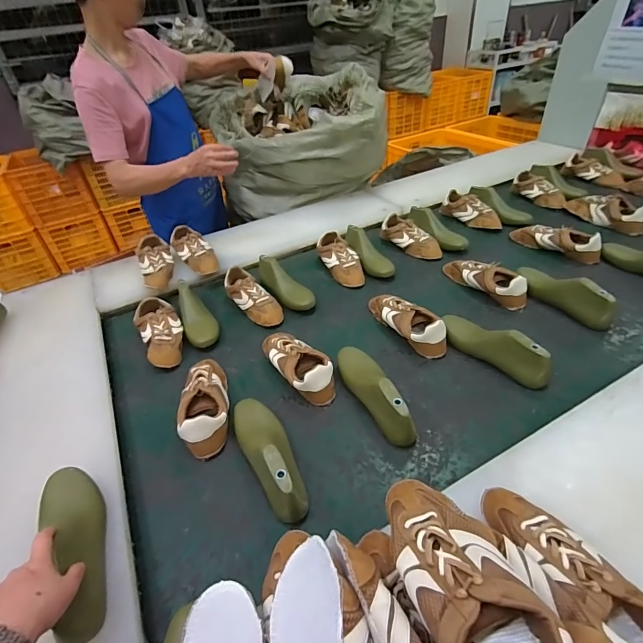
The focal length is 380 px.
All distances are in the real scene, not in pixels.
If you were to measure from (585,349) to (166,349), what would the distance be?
0.898 metres

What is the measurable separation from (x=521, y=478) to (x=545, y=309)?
0.502 m

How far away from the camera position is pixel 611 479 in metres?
0.558

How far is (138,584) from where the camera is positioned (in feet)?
1.744

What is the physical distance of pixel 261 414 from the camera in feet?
2.324

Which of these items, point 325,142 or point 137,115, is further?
point 325,142

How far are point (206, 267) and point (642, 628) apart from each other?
109.7 centimetres

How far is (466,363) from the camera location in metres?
0.811

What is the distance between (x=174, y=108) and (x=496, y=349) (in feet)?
3.989

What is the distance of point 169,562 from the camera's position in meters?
0.560

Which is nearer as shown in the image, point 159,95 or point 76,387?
point 76,387

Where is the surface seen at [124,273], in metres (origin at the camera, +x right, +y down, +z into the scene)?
(-0.586, -0.142, 1.134)

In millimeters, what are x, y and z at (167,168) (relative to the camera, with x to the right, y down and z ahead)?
(-451, -448, 1121)

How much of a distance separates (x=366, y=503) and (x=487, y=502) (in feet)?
0.571

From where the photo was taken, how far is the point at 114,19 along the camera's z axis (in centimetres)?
106.0

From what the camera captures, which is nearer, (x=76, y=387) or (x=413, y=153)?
(x=76, y=387)

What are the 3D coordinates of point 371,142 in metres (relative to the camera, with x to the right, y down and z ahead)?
(0.172, -0.617, 1.330)

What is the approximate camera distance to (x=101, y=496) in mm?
580

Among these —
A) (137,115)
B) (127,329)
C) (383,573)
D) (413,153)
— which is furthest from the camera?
(413,153)

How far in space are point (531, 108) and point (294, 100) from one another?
1420 millimetres

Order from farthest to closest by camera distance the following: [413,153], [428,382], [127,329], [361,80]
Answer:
[413,153]
[361,80]
[127,329]
[428,382]

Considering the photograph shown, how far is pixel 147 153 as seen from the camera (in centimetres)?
123.6

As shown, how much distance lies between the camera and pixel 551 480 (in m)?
0.564
